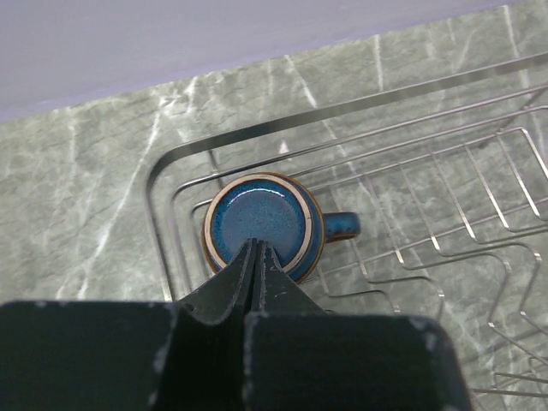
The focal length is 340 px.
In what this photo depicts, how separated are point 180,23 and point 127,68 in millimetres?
64

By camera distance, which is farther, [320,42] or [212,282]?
[320,42]

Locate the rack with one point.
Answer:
[342,107]

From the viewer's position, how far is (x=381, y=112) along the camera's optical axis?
0.300m

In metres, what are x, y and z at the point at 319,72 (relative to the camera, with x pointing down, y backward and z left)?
(-0.123, -0.304, -0.043)

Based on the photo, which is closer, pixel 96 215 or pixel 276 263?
pixel 276 263

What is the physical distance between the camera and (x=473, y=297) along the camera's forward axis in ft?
0.881

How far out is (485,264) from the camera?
276 millimetres

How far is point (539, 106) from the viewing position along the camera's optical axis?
31.4cm

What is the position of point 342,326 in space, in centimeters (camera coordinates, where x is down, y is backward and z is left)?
(1.2, -3.3, -0.7)

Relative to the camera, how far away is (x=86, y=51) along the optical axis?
0.932ft

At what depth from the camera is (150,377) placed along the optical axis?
0.030m

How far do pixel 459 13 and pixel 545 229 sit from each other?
0.737ft

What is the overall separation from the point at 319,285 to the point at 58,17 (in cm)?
32.1

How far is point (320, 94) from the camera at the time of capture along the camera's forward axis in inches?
11.76

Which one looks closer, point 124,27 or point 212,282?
point 212,282

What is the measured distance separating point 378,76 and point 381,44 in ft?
0.120

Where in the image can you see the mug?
(257,218)

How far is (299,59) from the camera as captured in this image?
12.01 inches
